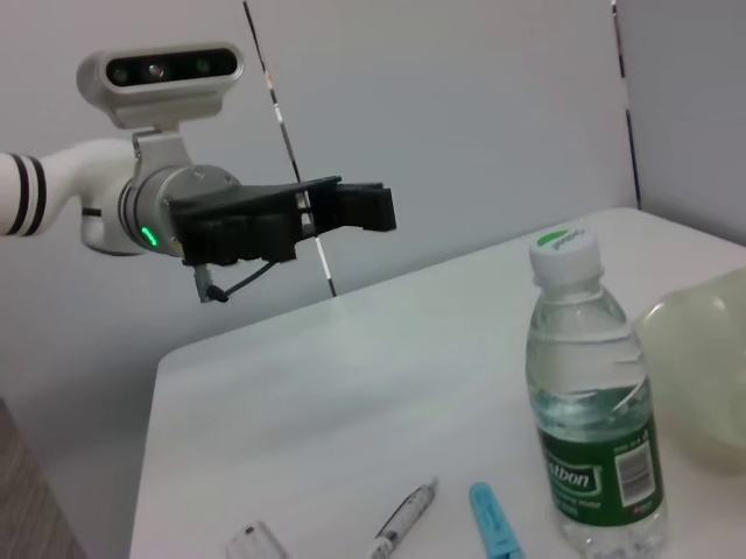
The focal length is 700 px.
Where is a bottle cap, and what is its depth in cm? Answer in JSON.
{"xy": [565, 256], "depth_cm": 32.6}
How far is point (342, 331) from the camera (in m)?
0.743
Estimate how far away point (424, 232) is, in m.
0.863
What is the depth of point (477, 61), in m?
0.807
